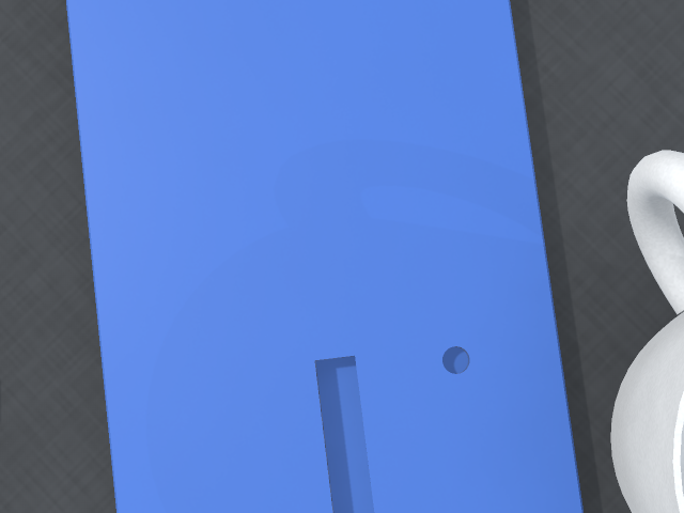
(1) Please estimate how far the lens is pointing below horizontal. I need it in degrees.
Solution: 84
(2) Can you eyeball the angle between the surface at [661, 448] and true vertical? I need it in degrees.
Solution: 1
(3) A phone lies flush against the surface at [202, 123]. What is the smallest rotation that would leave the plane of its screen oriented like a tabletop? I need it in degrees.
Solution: 0
